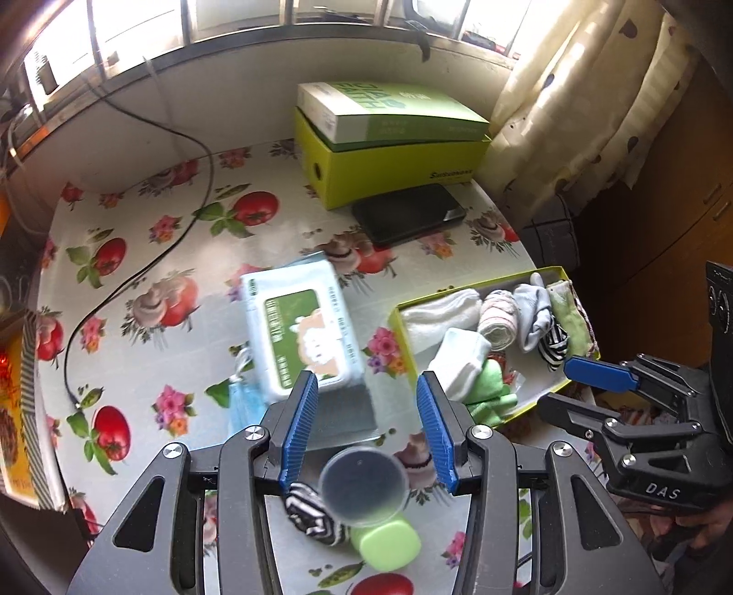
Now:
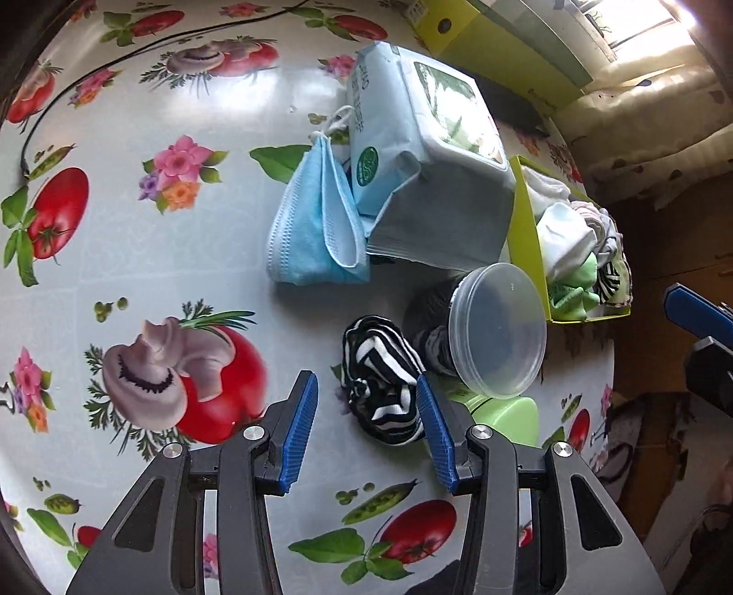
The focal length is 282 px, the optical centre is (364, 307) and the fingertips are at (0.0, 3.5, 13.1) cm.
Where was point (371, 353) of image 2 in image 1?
[292, 504]
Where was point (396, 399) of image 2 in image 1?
[315, 524]
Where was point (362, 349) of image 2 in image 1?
[288, 502]
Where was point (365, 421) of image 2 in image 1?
[306, 534]
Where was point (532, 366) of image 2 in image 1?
[404, 499]
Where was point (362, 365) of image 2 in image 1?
[290, 509]
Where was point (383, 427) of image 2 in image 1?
[316, 537]
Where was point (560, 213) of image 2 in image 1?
[451, 339]
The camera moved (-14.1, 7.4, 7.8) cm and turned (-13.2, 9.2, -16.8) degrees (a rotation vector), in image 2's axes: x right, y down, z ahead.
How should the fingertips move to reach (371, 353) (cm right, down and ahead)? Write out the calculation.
Same point in image 1: (292, 504)
Lens distortion: too large to triangulate
Depth ≈ 13.6 cm
Right of the camera = (x − centre x) × depth / focal length = (371 − 364) × 13.6 / 282 = 0.3 cm
Down from the camera = (y − centre y) × depth / focal length = (353 − 307) × 13.6 / 282 = 2.2 cm
From the fingertips = (right, down, depth) − fingertips = (0.3, 2.2, 13.6) − (0.0, 3.5, 13.1) = (0.3, -1.3, 0.5) cm
Between the fingers? maybe
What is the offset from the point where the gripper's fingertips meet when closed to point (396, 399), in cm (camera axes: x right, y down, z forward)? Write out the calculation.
Same point in image 1: (315, 524)
Lens distortion: too large to triangulate
Depth ≈ 13.9 cm
Right of the camera ≈ 1.6 cm
Down from the camera ≈ 4.7 cm
From the fingertips = (right, down, depth) − fingertips = (1.6, 4.7, 13.9) − (0.0, 3.5, 13.1) = (1.6, 1.2, 0.8) cm
Between the fingers? maybe
